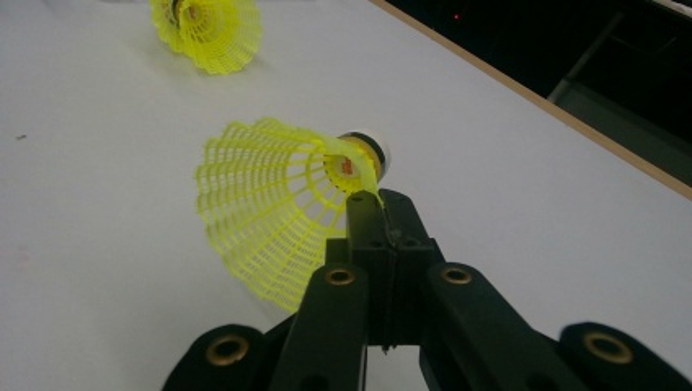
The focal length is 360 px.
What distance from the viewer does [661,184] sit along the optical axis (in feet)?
1.201

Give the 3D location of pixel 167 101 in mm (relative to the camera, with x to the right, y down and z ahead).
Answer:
(-121, -65, 241)

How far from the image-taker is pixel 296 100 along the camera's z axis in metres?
0.285

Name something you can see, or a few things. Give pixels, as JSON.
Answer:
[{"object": "yellow plastic mesh shuttlecock", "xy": [270, 202]}]

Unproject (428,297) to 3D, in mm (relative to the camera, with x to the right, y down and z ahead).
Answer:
(17, 20, 70)

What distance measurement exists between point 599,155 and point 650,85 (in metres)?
1.388

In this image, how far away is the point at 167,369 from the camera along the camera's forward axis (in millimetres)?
135

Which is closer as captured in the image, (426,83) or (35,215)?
(35,215)

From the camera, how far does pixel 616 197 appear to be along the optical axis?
1.059 ft

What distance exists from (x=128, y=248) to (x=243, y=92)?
154mm

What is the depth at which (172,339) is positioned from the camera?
142mm

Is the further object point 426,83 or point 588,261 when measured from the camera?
point 426,83

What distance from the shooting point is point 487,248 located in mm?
229

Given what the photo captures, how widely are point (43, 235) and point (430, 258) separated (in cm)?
17.2

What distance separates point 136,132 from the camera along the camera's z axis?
8.41 inches

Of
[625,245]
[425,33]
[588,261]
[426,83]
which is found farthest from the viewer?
[425,33]

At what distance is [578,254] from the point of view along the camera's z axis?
0.823ft

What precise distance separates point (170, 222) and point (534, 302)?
0.209 metres
